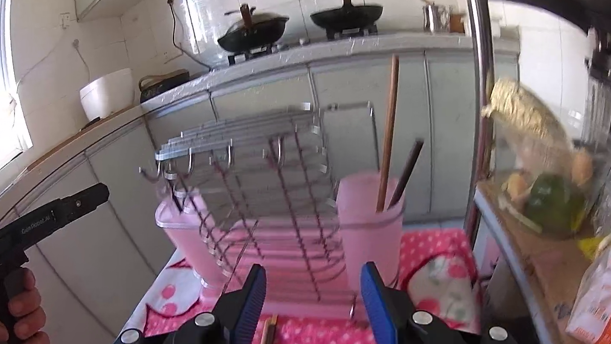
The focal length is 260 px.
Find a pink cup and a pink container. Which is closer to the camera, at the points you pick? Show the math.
Pink cup: pixel (371, 229), depth ≈ 20.7 cm
Pink container: pixel (185, 234), depth ≈ 27.0 cm
Depths: 20.7 < 27.0
Answer: pink cup
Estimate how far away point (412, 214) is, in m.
1.070
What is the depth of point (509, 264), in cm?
31.3
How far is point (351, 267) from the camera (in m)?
0.252
